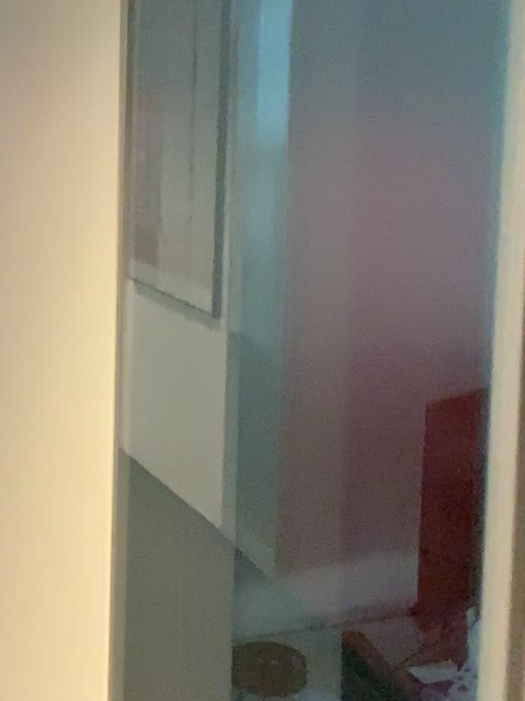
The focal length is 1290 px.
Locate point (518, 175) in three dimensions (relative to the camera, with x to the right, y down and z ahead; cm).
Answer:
(9, -6, 46)

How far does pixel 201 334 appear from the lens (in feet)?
3.05

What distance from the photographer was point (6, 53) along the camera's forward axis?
119 cm

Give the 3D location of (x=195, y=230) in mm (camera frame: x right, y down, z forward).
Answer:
(-47, -84, 913)

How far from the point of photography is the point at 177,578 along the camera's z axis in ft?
3.17

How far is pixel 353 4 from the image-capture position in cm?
94

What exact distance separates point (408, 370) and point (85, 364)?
4.57ft

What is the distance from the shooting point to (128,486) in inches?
36.6

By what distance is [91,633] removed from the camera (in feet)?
3.31

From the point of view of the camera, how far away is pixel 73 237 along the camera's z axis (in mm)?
999

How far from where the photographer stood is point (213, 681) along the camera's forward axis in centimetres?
100

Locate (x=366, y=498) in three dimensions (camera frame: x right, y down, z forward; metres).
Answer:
(0.18, 0.26, 2.36)

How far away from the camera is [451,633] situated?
7.33 ft
